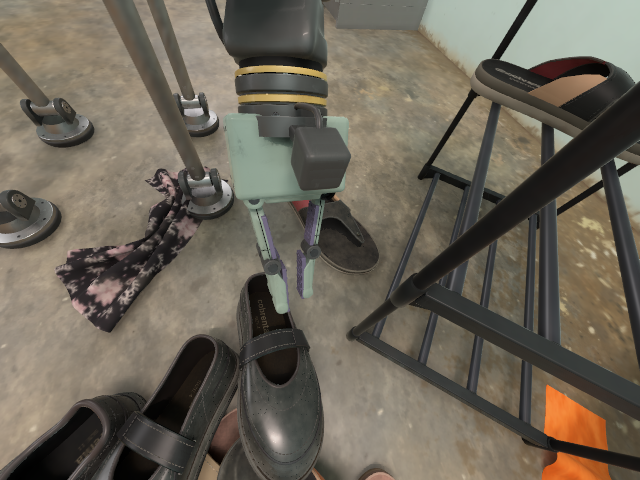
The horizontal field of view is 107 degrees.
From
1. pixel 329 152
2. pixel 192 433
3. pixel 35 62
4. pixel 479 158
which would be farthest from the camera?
pixel 35 62

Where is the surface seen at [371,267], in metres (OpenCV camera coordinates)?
(0.092, 0.049, 0.423)

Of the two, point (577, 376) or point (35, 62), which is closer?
point (577, 376)

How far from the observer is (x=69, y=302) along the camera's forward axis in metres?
0.360

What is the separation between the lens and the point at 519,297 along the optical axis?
445 millimetres

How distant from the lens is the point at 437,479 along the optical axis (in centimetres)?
30.1

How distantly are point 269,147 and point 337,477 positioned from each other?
1.249 feet

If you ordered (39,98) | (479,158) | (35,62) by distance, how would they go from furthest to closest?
(35,62) → (39,98) → (479,158)

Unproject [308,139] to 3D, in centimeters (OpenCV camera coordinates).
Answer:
(-0.5, -4.8, 11.4)

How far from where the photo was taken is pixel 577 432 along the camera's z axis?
342 mm

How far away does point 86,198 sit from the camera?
0.457 meters

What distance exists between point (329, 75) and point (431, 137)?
406 mm

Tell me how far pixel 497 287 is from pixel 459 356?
165 millimetres

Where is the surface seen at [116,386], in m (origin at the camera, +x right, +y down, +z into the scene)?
(-0.269, 0.194, 0.314)

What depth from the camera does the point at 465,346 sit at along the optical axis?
1.276ft

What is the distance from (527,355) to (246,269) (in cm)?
37.2

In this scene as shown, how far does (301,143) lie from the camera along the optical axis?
11.3cm

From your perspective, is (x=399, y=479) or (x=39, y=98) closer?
(x=399, y=479)

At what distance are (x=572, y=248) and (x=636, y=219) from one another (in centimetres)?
21.9

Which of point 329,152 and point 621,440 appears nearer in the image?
point 329,152

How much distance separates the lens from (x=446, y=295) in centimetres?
17.3

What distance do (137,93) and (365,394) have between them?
88.2 centimetres

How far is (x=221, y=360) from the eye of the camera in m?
0.279
